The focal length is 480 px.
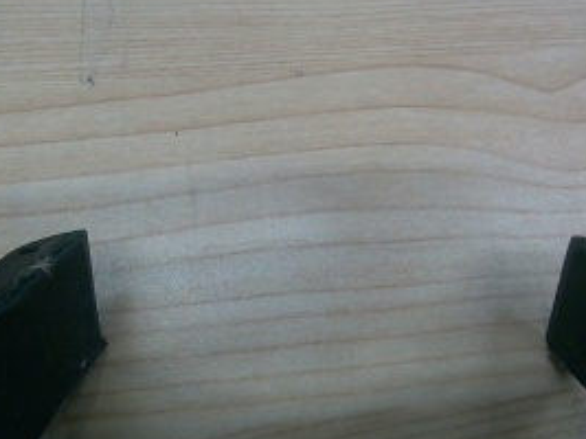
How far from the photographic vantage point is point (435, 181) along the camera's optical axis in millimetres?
116

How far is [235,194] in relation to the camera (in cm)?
11.4

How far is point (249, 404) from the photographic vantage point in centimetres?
9.3

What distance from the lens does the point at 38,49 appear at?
13.3cm

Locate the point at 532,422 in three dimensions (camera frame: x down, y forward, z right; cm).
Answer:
(4.0, 9.3, 4.7)

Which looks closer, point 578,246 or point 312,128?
point 578,246

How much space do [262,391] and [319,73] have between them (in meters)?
0.084

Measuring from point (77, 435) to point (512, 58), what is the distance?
14.1 cm

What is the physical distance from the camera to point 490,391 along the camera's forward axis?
0.313 feet

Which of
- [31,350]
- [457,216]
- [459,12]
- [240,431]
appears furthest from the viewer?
[459,12]

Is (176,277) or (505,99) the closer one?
(176,277)

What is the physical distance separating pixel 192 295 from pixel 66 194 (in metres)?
0.041

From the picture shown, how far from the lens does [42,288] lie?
0.224 feet

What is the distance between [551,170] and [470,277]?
1.45 inches

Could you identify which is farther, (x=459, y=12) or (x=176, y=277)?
(x=459, y=12)

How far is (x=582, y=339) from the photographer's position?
82mm

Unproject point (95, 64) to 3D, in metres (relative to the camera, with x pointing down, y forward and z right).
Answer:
(-0.043, 0.131, -0.055)

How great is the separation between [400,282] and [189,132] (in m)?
0.064

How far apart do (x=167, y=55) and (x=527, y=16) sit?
0.104 meters

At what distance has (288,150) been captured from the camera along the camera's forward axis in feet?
0.393

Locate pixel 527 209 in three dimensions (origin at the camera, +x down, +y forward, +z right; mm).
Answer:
(-2, 113, 55)

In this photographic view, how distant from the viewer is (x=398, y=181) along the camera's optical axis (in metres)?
0.116

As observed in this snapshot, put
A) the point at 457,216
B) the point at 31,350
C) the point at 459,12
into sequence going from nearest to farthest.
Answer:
the point at 31,350 < the point at 457,216 < the point at 459,12
